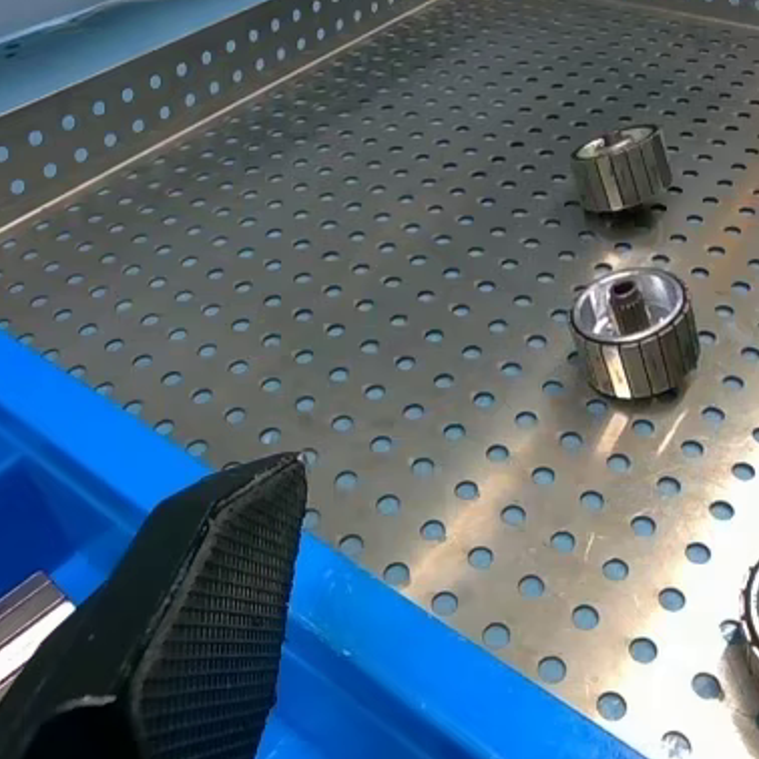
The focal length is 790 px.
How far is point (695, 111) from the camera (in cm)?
37.0
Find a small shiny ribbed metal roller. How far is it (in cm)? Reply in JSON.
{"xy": [621, 169], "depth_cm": 29.5}
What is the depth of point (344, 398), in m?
0.25
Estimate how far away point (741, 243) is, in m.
0.29
